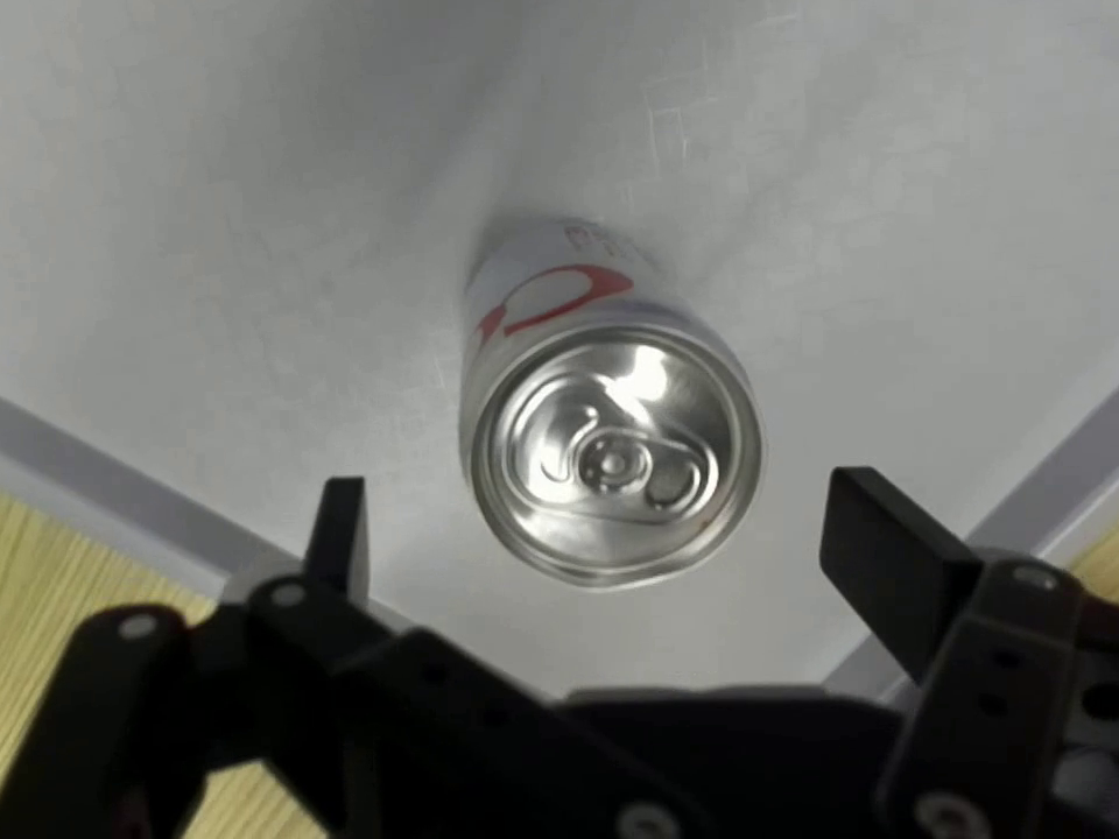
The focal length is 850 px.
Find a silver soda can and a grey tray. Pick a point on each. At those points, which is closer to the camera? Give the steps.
Silver soda can: pixel (607, 403), depth ≈ 15.3 cm
Grey tray: pixel (94, 228), depth ≈ 24.7 cm
Comparison: 15.3 < 24.7
Answer: silver soda can
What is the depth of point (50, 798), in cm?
7.9
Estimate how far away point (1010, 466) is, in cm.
26.6
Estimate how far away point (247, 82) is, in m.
0.231
